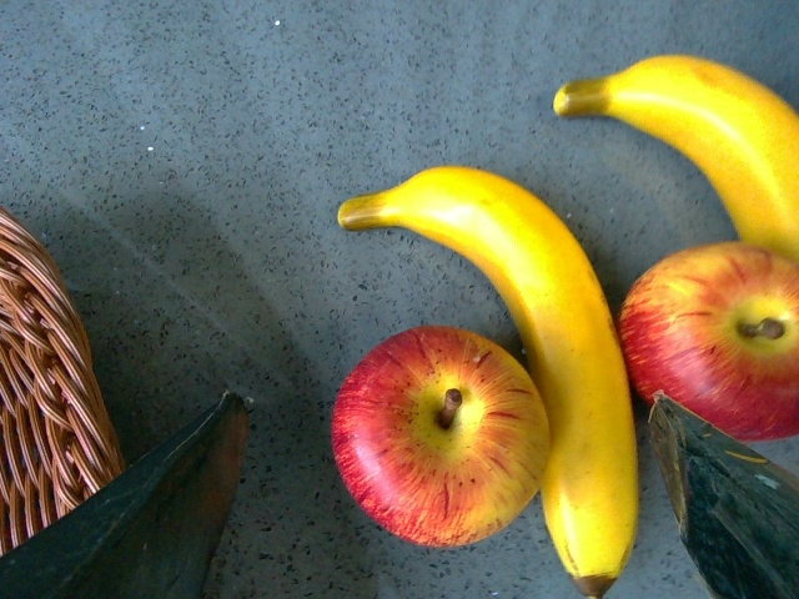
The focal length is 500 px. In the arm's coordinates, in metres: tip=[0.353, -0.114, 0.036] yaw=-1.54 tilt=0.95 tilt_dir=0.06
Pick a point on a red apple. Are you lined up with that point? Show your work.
Red apple: pixel (442, 424)
Going straight down, the gripper lands at: (428, 451)
Offset right in the image ≈ 0.004 m
Offset up in the image ≈ 0.010 m
Image right, in the arm's axes = (cos(yaw), sin(yaw)) = (cos(-1.54), sin(-1.54)) = (0.031, -1.000)
Image up, in the arm's axes = (-sin(yaw), cos(yaw)) = (1.000, 0.031)
Move = offset right · image right + offset up · image up = 0.004 · (0.031, -1.000) + 0.010 · (1.000, 0.031) = (0.010, -0.004) m
Target = tip + move = (0.353, -0.114) + (0.010, -0.004) = (0.363, -0.118) m
Distance to move = √(0.010² + (-0.004)²) = 0.011 m
Lined up (within 0.02 m)? 0.011 < 0.02, so yes
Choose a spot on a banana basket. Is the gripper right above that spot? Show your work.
Banana basket: pixel (59, 443)
Going straight down, the gripper lands at: (428, 451)
Offset right in the image ≈ -0.107 m
Offset up in the image ≈ -0.002 m
Image right, in the arm's axes = (cos(yaw), sin(yaw)) = (cos(-1.54), sin(-1.54)) = (0.031, -1.000)
Image up, in the arm's axes = (-sin(yaw), cos(yaw)) = (1.000, 0.031)
Move = offset right · image right + offset up · image up = -0.107 · (0.031, -1.000) + (-0.002) · (1.000, 0.031) = (-0.005, 0.107) m
Target = tip + move = (0.353, -0.114) + (-0.005, 0.107) = (0.348, -0.007) m
Distance to move = √((-0.005)² + 0.107²) = 0.107 m
Lined up (within 0.02 m)? 0.107 ≥ 0.02, so no
